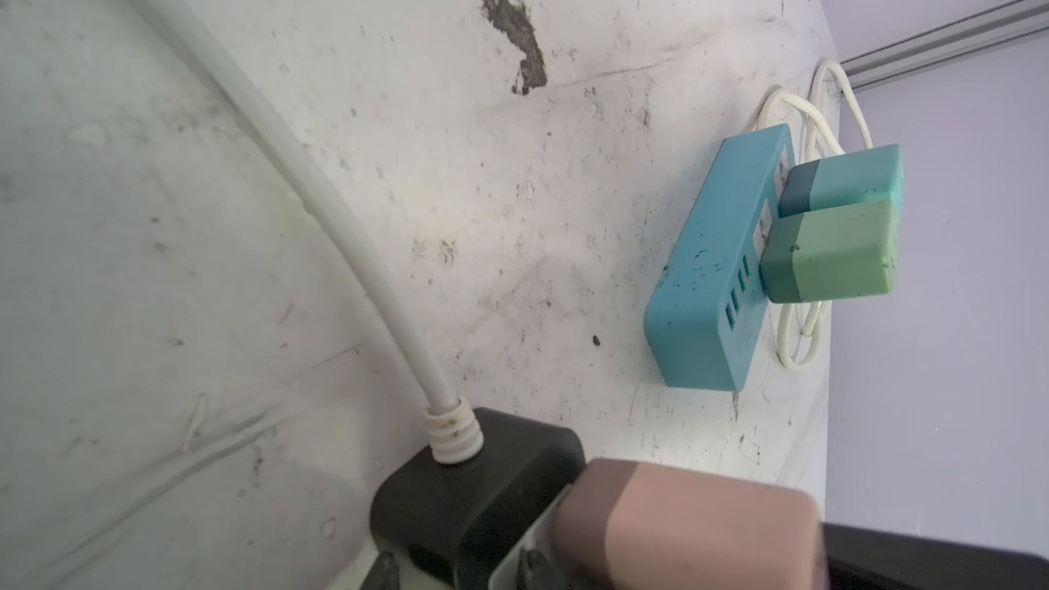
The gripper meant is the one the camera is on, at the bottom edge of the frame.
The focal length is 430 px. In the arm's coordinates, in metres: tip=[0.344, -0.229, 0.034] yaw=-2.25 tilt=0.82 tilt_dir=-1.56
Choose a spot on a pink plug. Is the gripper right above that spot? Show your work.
Pink plug: pixel (686, 546)
Where the gripper would land: (457, 582)
Offset right in the image: about 0.021 m
Offset up in the image: about 0.014 m
Image right, in the arm's axes = (cos(yaw), sin(yaw)) = (cos(-2.25), sin(-2.25)) = (-0.628, -0.778)
Image up, in the arm's axes = (-sin(yaw), cos(yaw)) = (0.778, -0.628)
Move = offset right * image right + offset up * image up = 0.021 * (-0.628, -0.778) + 0.014 * (0.778, -0.628) = (-0.002, -0.025) m
New position = tip + move = (0.344, -0.229) + (-0.002, -0.025) = (0.342, -0.254) m
Distance to move = sqrt((-0.002)^2 + (-0.025)^2) = 0.025 m
Lined up (within 0.02 m)? 0.025 >= 0.02, so no
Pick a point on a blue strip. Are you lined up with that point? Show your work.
Blue strip: pixel (714, 263)
Where the gripper would land: (457, 582)
Offset right in the image: about 0.156 m
Offset up in the image: about 0.082 m
Image right, in the arm's axes = (cos(yaw), sin(yaw)) = (cos(-2.25), sin(-2.25)) = (-0.628, -0.778)
Image up, in the arm's axes = (-sin(yaw), cos(yaw)) = (0.778, -0.628)
Move = offset right * image right + offset up * image up = 0.156 * (-0.628, -0.778) + 0.082 * (0.778, -0.628) = (-0.034, -0.173) m
New position = tip + move = (0.344, -0.229) + (-0.034, -0.173) = (0.310, -0.402) m
Distance to move = sqrt((-0.034)^2 + (-0.173)^2) = 0.176 m
Lined up (within 0.02 m)? 0.176 >= 0.02, so no
